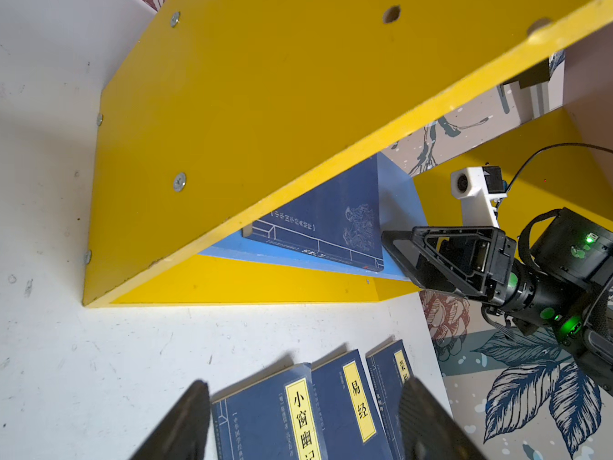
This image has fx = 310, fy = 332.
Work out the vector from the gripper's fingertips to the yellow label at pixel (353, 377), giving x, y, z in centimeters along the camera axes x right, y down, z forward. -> (7.2, 16.9, 35.5)
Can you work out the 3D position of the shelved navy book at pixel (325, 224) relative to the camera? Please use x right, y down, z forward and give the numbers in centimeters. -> (1.8, 0.6, 25.5)
